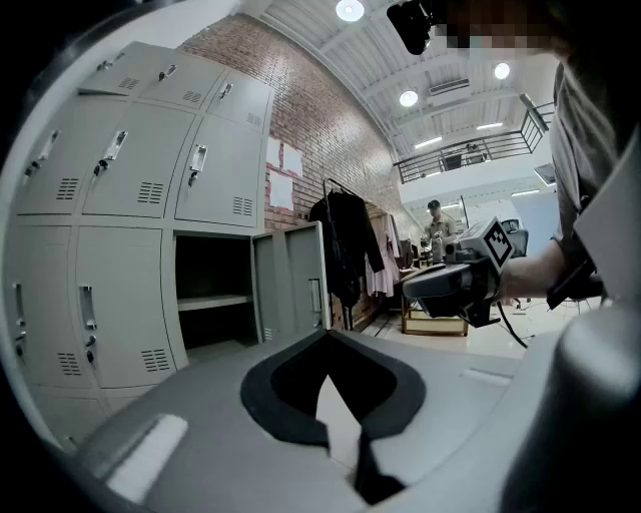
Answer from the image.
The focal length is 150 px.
what is distance of the spot at pixel (x=299, y=217) to the camera
1.195 metres
Please determine how far apart the spot at pixel (x=341, y=323) and the spot at pixel (x=234, y=170) are.
1.472 metres
So how far away from us is the spot at pixel (x=223, y=172) in this picture?
0.425 metres
